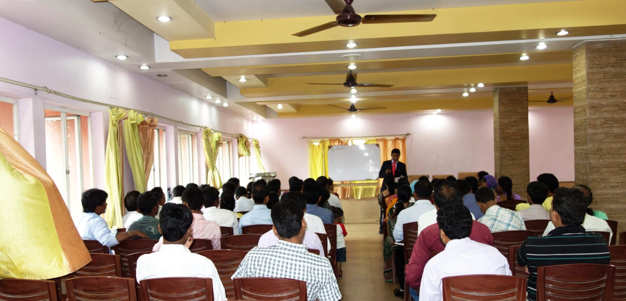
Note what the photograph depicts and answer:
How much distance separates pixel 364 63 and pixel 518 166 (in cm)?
385

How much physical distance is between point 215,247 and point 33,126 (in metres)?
2.12

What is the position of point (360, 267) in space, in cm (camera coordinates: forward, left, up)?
(605, -61, -151)

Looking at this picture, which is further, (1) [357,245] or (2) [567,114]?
(2) [567,114]

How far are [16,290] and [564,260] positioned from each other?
2.79 metres

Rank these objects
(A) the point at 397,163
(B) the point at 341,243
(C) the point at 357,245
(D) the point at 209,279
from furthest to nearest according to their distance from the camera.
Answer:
(A) the point at 397,163 → (C) the point at 357,245 → (B) the point at 341,243 → (D) the point at 209,279

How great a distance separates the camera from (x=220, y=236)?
3921mm

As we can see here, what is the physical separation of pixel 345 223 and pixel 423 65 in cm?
558

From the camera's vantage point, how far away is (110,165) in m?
5.63

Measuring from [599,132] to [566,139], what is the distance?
829 cm

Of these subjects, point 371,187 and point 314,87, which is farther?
point 371,187

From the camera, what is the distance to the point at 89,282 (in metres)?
2.31

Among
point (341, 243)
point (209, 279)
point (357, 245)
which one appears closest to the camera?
point (209, 279)

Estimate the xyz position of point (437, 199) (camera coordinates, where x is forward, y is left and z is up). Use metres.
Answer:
(3.61, -0.96, -0.38)

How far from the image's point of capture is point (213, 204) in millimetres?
4960

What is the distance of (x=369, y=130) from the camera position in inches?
523

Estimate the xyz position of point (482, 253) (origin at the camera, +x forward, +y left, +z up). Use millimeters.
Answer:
(2283, -823, -498)

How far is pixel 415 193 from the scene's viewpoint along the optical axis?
16.0ft

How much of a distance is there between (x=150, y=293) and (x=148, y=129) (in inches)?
190

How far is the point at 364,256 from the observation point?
679 centimetres

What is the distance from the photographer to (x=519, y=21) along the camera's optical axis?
5.03m

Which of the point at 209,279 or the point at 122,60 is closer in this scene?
the point at 209,279

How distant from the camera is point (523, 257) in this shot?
2.58 metres
